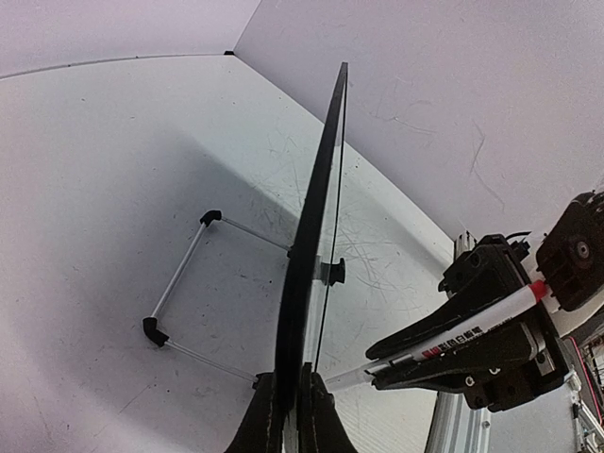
1. Give the two-axis move, ignoring depth, that centers the gripper on the white marker. Report lengths in inches. Number only. Count right and down as positive.
[+4.4, +0.0]
2. Moving forward 0.9 inches along where it's aimed, does the hand stay short of the white marker? (Y/N)
Y
